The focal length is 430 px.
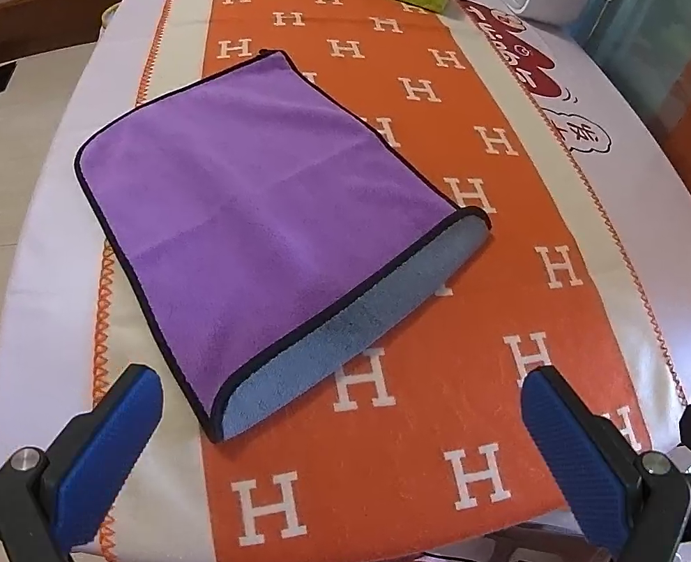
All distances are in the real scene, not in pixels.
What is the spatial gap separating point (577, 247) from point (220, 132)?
1.289 feet

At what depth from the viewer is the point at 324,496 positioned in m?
0.268

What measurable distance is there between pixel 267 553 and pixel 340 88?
0.477 meters

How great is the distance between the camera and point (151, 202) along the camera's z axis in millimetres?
355

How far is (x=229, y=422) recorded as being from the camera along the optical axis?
265 millimetres

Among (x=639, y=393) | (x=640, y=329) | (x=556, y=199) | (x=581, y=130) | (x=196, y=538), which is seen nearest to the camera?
(x=196, y=538)

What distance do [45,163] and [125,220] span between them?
0.149 meters

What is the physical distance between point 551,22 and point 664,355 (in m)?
0.703

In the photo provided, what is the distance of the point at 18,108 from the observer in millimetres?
1389

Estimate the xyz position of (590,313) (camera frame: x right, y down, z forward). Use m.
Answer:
(0.239, 0.035, 0.371)

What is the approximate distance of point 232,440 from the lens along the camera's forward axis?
0.909 feet

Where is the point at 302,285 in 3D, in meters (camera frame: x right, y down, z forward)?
(-0.034, 0.004, 0.337)

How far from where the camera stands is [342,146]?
0.420 meters

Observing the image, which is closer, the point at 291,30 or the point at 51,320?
the point at 51,320

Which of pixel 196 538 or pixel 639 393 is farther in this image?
pixel 639 393

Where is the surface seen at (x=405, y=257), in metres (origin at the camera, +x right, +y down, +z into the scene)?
(0.048, -0.019, 0.340)

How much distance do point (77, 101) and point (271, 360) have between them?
0.409m

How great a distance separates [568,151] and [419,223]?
0.893ft

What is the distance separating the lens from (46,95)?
1443 millimetres

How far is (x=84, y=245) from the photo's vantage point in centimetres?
33.0

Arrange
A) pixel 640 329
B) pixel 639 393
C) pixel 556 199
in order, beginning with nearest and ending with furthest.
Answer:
pixel 639 393
pixel 640 329
pixel 556 199

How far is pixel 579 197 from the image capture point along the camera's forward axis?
0.448 meters

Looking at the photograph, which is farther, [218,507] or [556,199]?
[556,199]
